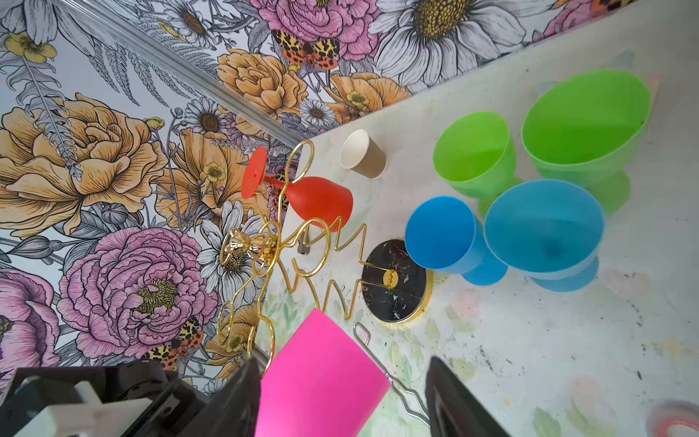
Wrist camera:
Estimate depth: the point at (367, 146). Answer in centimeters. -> I'd estimate 52.2 cm.
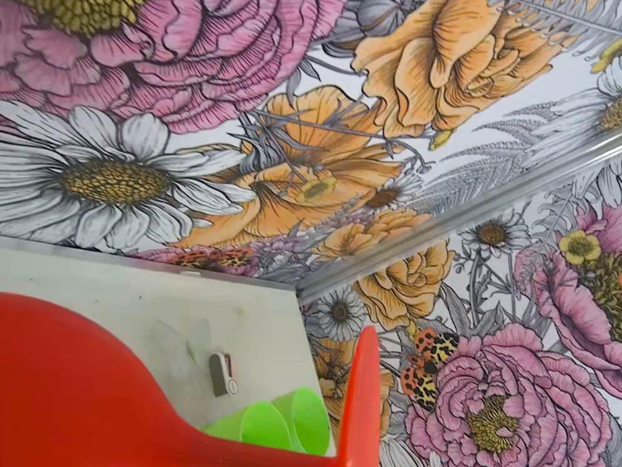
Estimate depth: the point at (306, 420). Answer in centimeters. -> I'd estimate 51.7 cm.
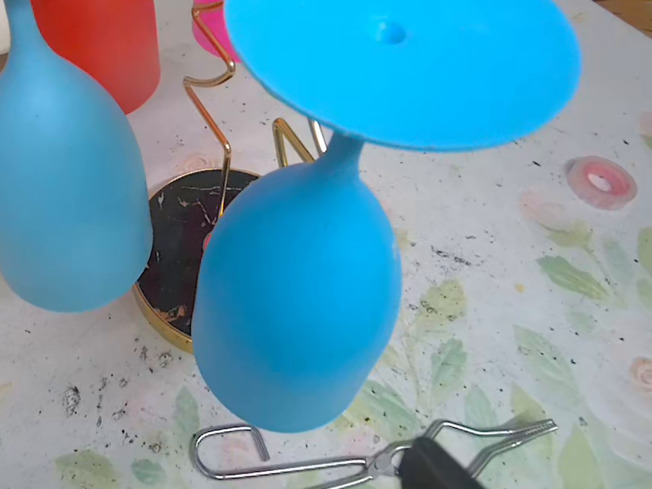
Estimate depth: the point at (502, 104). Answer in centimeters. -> I'd estimate 11.0 cm.
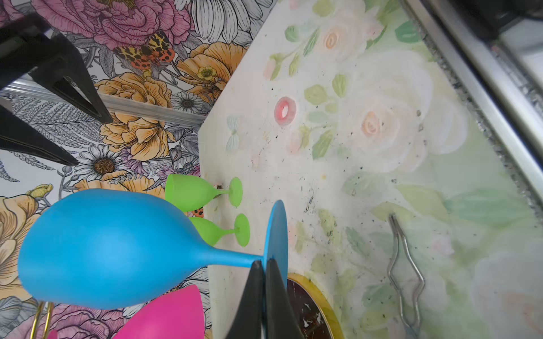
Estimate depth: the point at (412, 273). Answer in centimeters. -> I'd estimate 20.4 cm.
